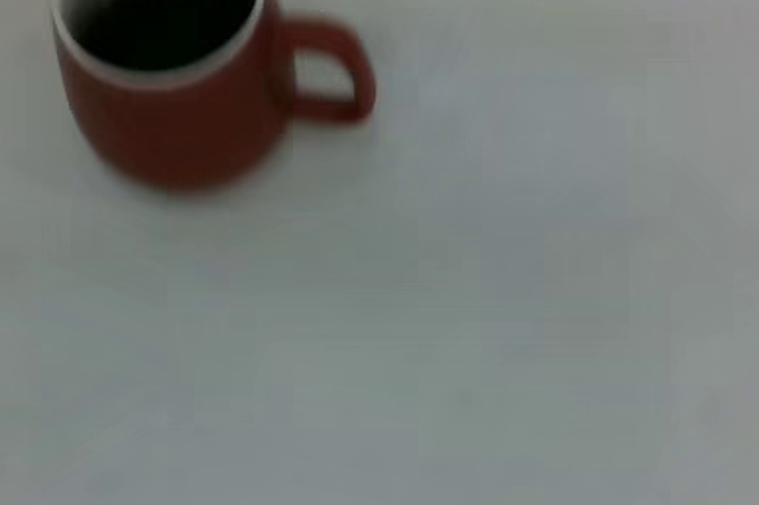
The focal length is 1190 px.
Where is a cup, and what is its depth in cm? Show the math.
Location: (177, 77)
Edges: (70, 104), (280, 5)
Span in pixels = √((280 - 70)² + (104 - 5)²) = 232 px
Physical span ≈ 9.4 cm
Distance from the camera = focal length · physical span / span in pixels = 1190 · 9.4 / 232 = 48.2 cm
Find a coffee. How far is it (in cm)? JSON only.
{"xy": [160, 22], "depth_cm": 51.4}
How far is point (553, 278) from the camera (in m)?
0.49
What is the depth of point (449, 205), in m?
0.51
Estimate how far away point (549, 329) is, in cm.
48.6
